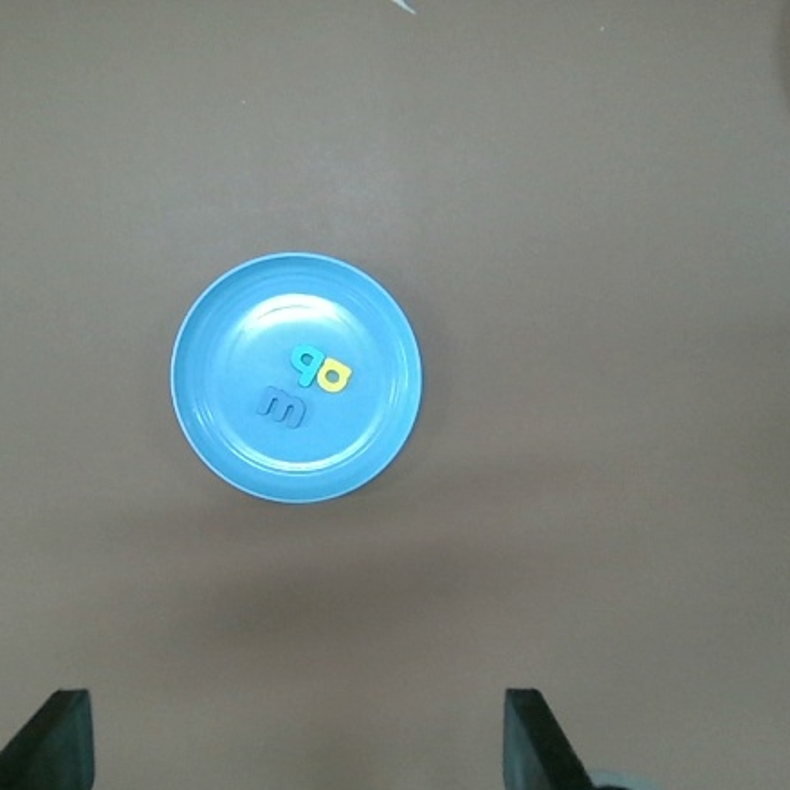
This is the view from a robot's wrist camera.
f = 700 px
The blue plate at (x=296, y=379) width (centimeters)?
My estimate is 19.6cm.

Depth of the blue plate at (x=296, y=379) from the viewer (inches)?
Approximately 22.4in.

